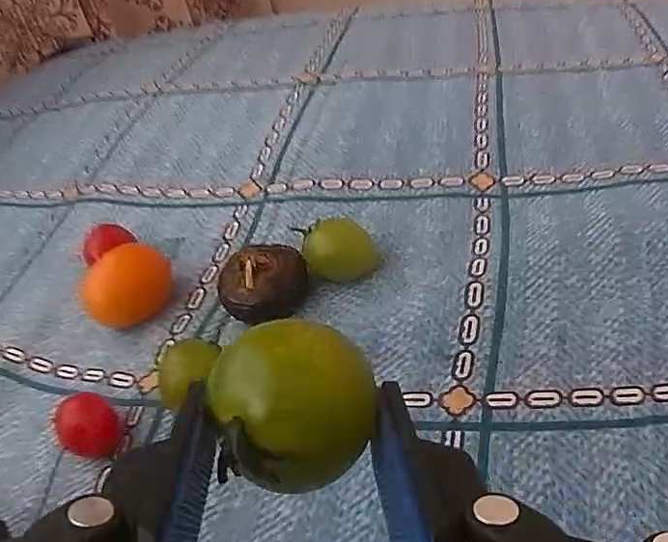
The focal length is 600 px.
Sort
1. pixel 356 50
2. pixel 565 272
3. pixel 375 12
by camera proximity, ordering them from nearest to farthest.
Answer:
1. pixel 565 272
2. pixel 356 50
3. pixel 375 12

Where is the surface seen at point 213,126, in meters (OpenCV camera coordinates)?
(-0.079, -0.096, 0.381)

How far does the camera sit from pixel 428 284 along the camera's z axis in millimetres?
250

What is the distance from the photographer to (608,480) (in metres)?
0.171

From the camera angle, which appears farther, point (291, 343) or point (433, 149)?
point (433, 149)

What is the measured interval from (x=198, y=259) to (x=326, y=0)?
1.013m

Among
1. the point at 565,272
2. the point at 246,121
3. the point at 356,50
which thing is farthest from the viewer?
the point at 356,50

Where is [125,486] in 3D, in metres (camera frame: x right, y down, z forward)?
(-0.032, 0.034, 0.084)

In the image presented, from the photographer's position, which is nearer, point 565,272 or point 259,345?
point 259,345

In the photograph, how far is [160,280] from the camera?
10.36 inches

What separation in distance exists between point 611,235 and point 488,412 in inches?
4.05

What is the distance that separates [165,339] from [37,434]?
2.85 inches

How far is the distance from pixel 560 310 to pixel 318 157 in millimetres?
167

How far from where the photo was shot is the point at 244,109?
0.390 m

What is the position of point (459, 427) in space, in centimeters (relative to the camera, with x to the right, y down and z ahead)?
(4.4, 5.5, 20.0)

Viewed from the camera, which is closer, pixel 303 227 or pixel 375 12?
pixel 303 227

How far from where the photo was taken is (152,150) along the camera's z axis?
370mm

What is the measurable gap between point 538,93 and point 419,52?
0.109 m

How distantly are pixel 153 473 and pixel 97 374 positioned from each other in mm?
177

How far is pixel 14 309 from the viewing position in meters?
0.281

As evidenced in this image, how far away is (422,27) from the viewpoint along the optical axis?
44.8 centimetres

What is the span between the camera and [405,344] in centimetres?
23.0

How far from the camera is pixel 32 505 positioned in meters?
0.201
